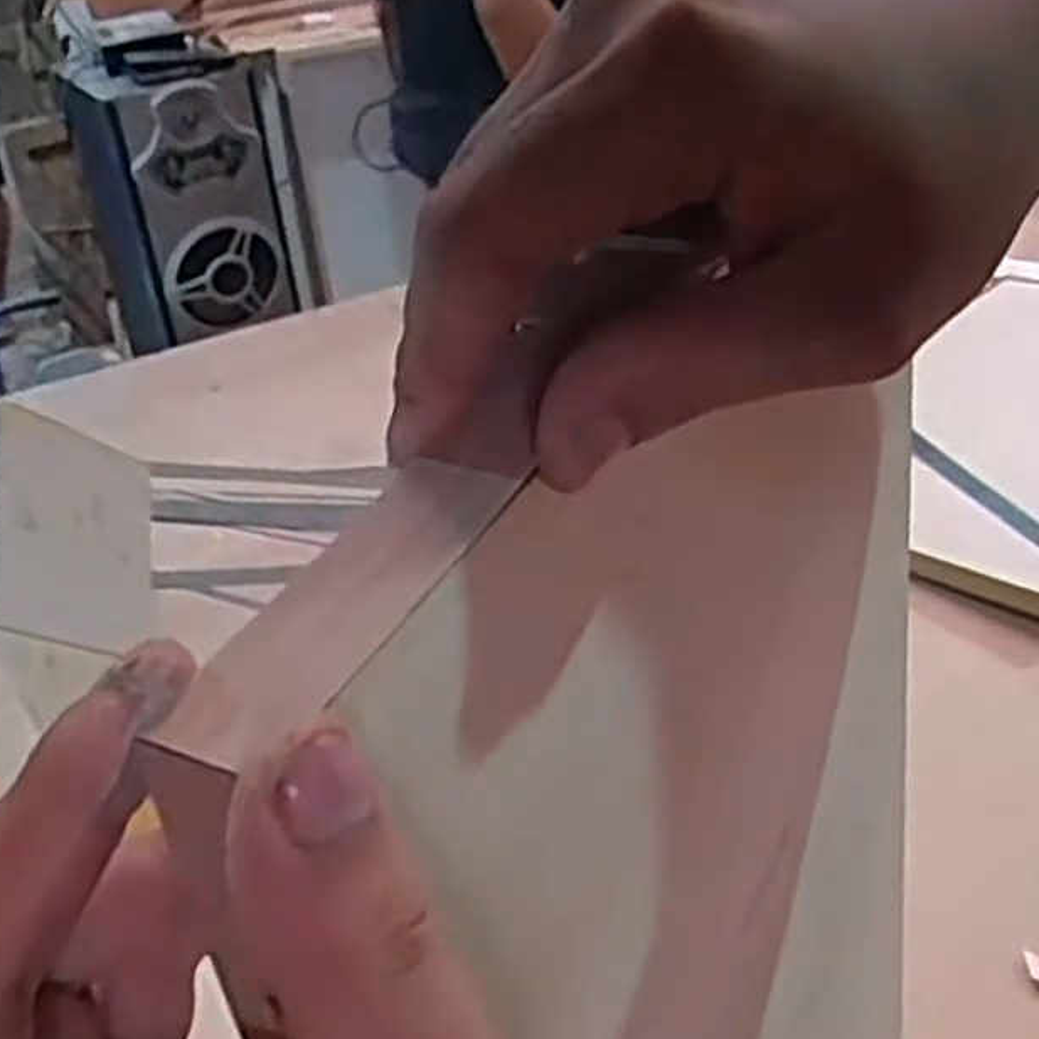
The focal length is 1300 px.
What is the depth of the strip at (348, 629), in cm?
19.5
